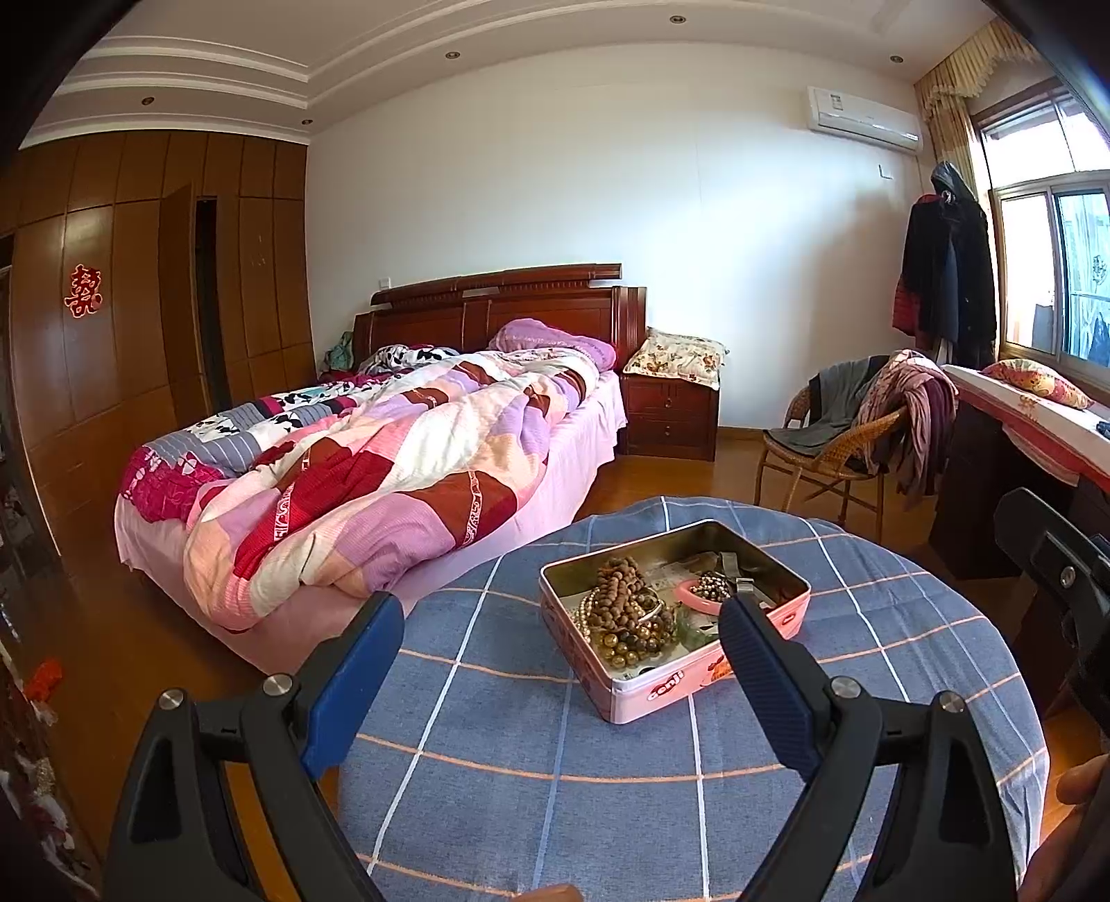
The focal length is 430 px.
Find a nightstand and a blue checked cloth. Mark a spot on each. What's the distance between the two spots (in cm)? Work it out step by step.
Nightstand: at (672, 415), depth ≈ 221.5 cm
Blue checked cloth: at (483, 781), depth ≈ 21.7 cm
Offset in the image plane ≈ 83.9 cm
Depth offset = 221.5 − 21.7 = 199.8 cm
Distance = √(offset in the image plane² + depth offset²) = √(83.9² + 199.8²) = 216.7 cm
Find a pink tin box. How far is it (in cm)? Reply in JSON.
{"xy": [676, 674], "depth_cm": 26.2}
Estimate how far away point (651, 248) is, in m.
2.230
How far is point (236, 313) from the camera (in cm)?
228.4
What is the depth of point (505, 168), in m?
2.239
